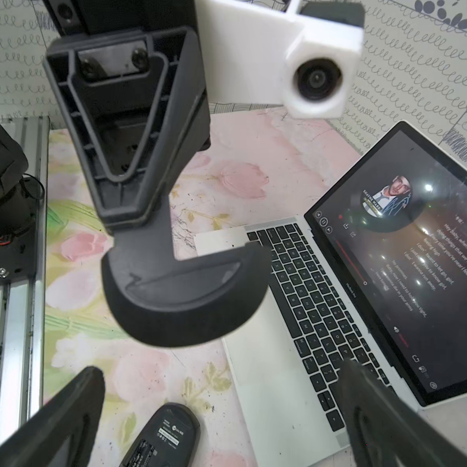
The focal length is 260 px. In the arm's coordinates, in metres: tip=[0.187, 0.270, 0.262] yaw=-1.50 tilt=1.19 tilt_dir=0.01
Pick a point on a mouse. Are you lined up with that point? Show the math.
Mouse: pixel (160, 436)
Spot straight below the gripper: (220, 377)
Offset right in the picture ≈ -0.024 m
Offset up in the picture ≈ 0.002 m
Picture right, in the arm's axes = (cos(yaw), sin(yaw)) = (cos(-1.50), sin(-1.50)) = (0.071, -0.997)
Picture up, in the arm's axes = (-sin(yaw), cos(yaw)) = (0.997, 0.071)
Move = offset right · picture right + offset up · picture up = -0.024 · (0.071, -0.997) + 0.002 · (0.997, 0.071) = (0.000, 0.024) m
Goal = tip + move = (0.187, 0.270) + (0.000, 0.024) = (0.187, 0.294) m
Distance to move = √(0.000² + 0.024²) = 0.024 m
Lined up (within 0.02 m)? 0.024 ≥ 0.02, so no
